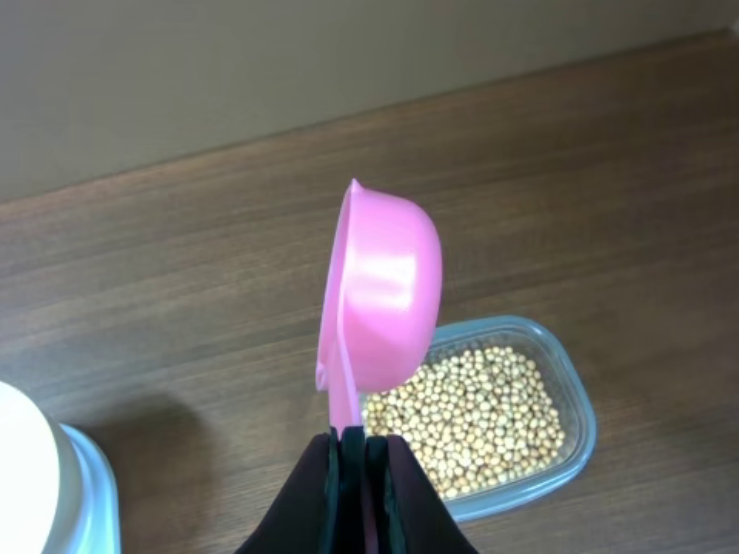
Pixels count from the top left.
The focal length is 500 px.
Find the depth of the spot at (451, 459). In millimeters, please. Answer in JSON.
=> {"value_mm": 340}
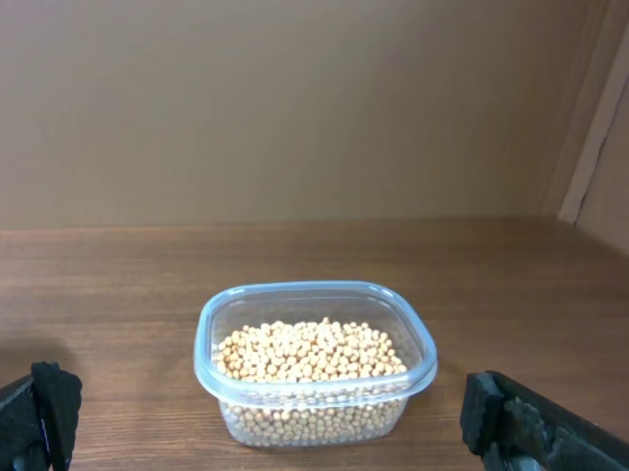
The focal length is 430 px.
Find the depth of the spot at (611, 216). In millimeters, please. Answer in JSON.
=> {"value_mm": 645}
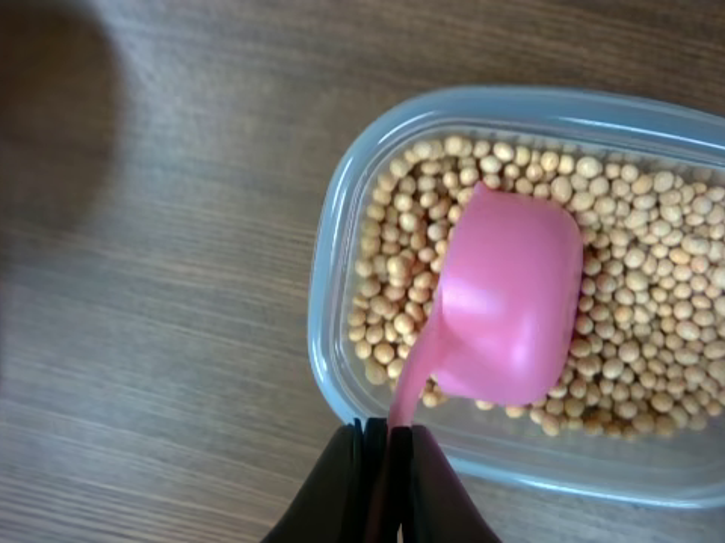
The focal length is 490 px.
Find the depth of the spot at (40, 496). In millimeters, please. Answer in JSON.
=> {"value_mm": 272}
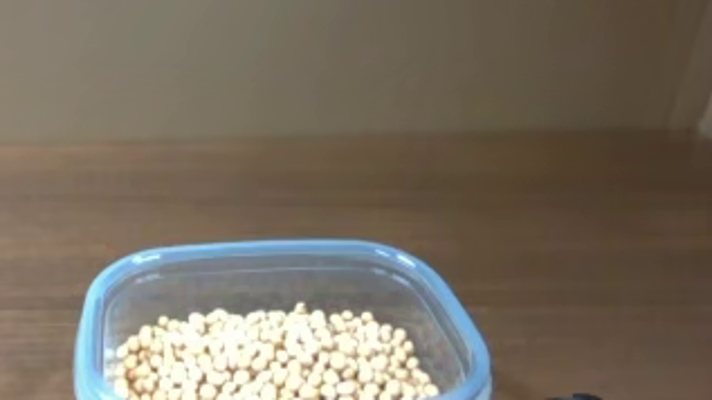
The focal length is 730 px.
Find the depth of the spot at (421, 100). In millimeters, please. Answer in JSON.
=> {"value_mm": 670}
